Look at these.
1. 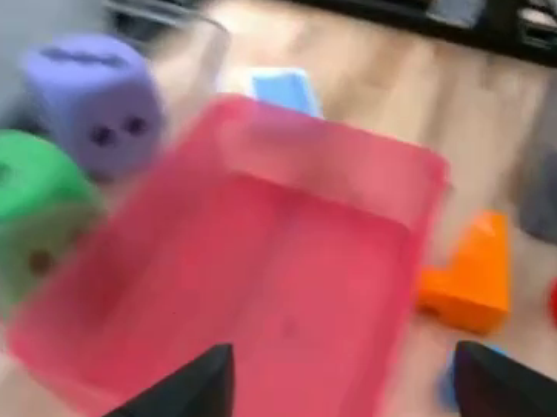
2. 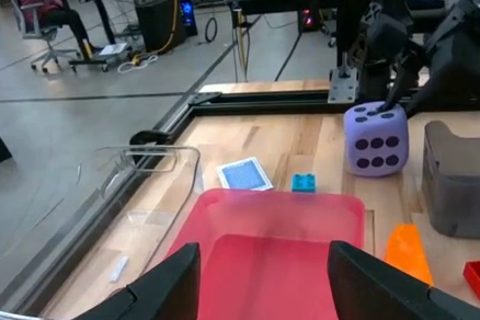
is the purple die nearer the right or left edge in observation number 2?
Right.

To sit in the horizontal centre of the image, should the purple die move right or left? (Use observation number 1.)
Right.

